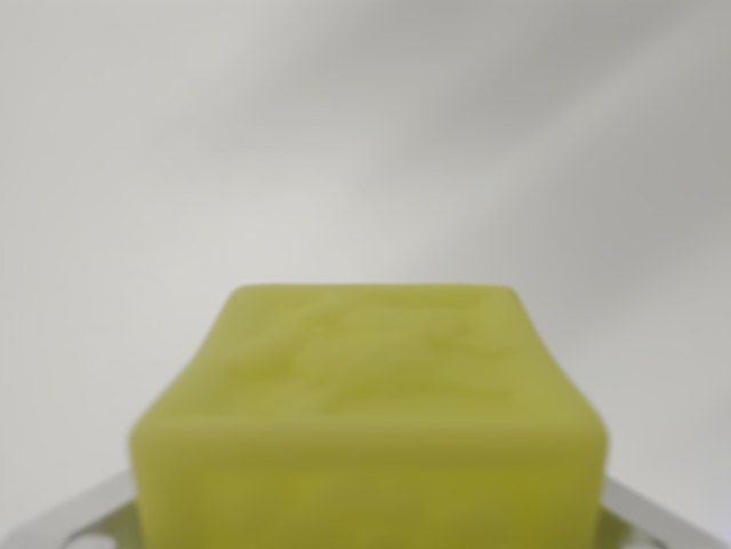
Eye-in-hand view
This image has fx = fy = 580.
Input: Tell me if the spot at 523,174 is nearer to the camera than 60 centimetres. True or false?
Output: True.
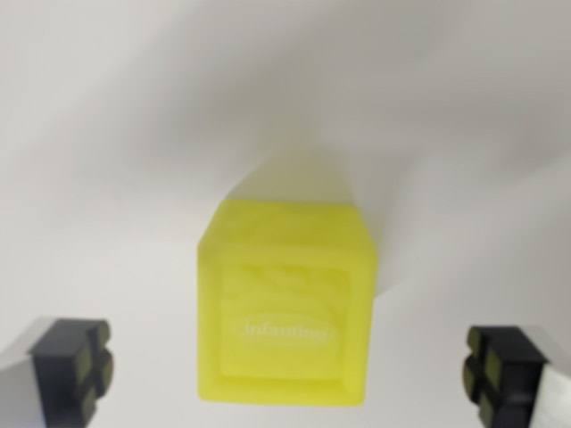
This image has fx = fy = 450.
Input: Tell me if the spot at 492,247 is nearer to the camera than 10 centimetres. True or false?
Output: False.
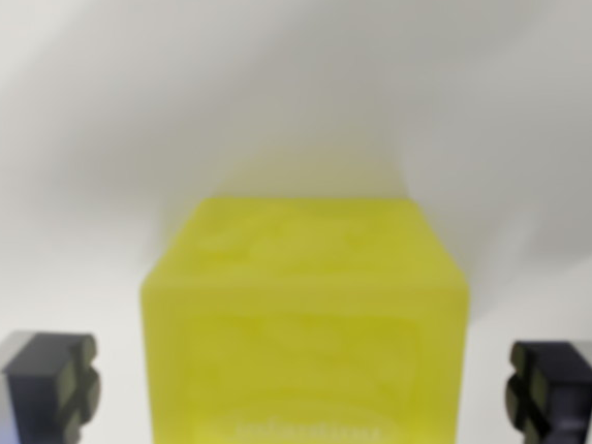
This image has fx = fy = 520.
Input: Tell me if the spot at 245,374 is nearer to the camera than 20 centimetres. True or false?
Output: True.
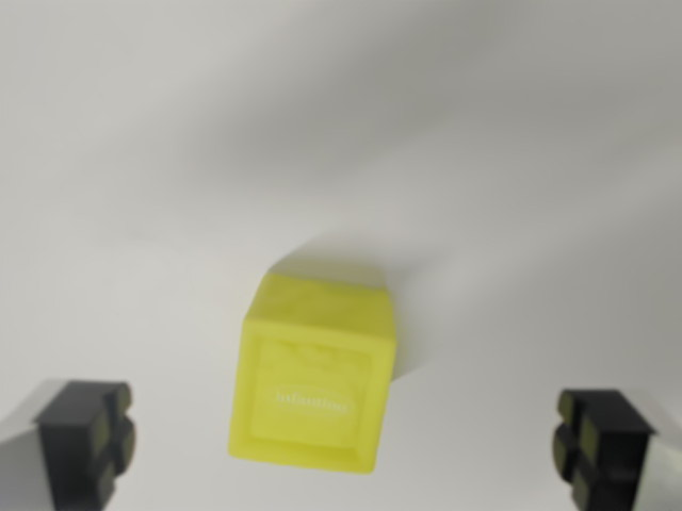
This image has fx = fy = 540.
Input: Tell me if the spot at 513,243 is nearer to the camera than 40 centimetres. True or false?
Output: True.
